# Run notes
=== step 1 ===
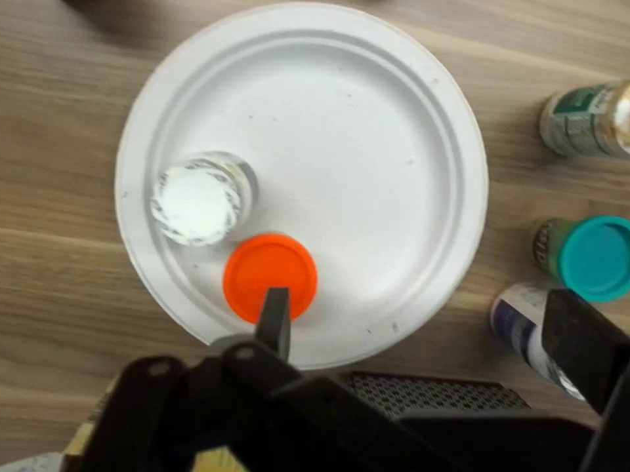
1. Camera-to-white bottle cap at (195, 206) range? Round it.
Around 22 cm.
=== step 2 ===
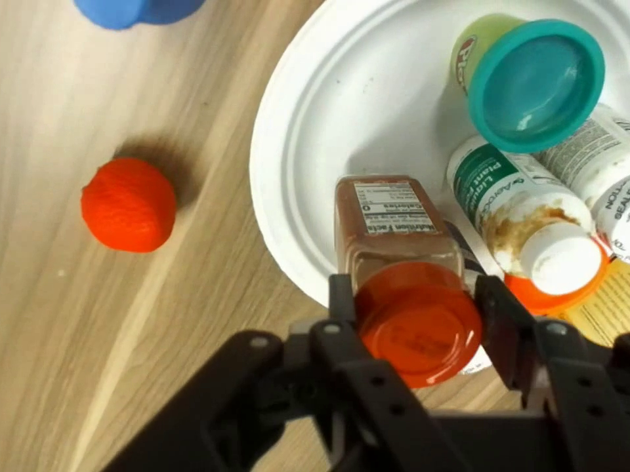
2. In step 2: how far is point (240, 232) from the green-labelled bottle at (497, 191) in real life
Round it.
Estimated: 14 cm.
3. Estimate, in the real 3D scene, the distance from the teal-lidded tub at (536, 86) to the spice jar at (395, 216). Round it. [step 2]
It's about 7 cm.
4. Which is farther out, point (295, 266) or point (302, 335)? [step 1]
Probably point (302, 335).
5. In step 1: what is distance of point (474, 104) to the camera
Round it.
30 cm from the camera.
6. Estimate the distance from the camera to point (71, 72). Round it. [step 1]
Its depth is about 28 cm.
